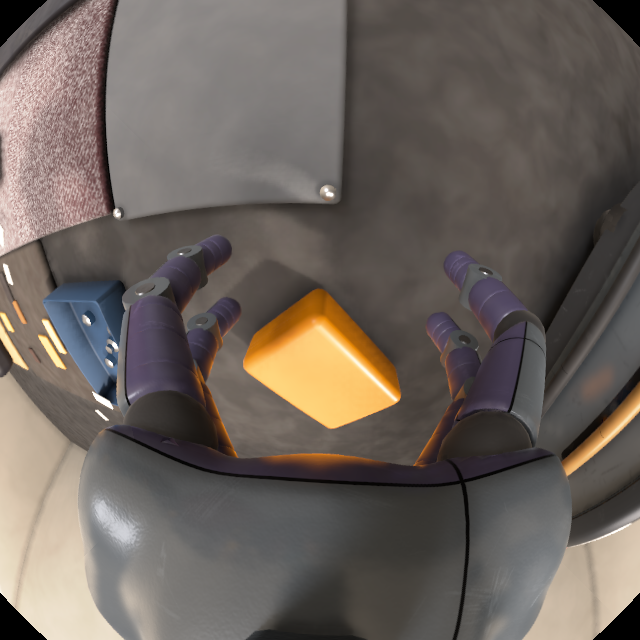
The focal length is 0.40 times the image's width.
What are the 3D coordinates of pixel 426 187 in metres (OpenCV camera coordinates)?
(0.085, -0.106, 0.172)

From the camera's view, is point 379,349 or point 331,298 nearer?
point 331,298

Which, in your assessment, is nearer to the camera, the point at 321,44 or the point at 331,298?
the point at 321,44

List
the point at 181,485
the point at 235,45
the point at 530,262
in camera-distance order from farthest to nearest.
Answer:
1. the point at 530,262
2. the point at 235,45
3. the point at 181,485

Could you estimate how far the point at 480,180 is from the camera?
0.525 feet

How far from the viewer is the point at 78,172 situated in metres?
0.146

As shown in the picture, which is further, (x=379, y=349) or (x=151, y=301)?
(x=379, y=349)

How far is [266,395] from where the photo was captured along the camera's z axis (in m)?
0.335

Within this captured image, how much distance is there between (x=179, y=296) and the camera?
0.302 ft

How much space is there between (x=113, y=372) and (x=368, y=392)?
438mm

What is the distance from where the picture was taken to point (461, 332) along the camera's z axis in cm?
13.8

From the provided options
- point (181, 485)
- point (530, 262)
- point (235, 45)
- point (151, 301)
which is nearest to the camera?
point (181, 485)

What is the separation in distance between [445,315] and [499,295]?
6.7 centimetres

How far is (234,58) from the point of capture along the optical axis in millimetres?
105

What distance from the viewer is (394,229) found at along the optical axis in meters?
0.195

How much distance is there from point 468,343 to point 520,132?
7.70 inches

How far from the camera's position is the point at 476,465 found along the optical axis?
0.032 m

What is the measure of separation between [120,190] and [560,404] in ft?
1.570

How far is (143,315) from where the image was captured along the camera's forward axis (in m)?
0.065

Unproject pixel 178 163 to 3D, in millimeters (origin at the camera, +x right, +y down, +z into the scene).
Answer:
(-114, -126, 154)

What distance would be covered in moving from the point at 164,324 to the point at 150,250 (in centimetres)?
21.2

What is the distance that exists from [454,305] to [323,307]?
0.453 ft

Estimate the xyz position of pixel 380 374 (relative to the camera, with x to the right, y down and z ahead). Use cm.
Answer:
(5.6, 5.1, 22.7)
